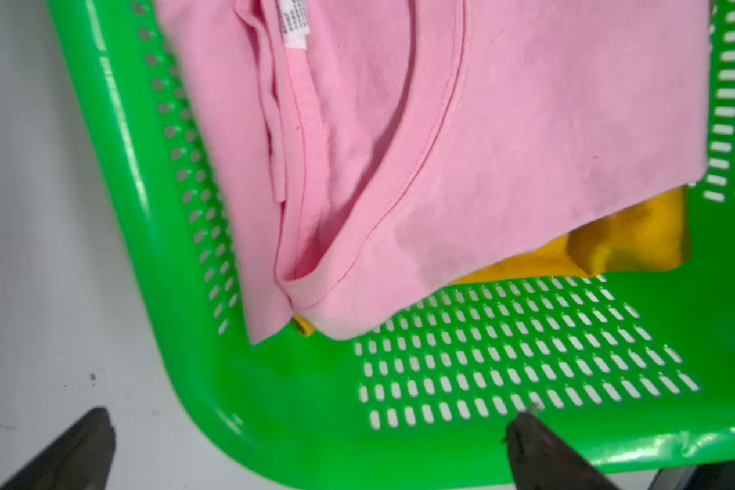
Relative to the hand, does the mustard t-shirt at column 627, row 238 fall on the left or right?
right
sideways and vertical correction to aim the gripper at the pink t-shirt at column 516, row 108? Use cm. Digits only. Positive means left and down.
[-8.4, -4.9]
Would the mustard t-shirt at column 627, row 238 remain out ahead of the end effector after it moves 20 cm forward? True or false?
False.
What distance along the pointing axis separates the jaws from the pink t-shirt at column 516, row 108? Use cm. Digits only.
10.0
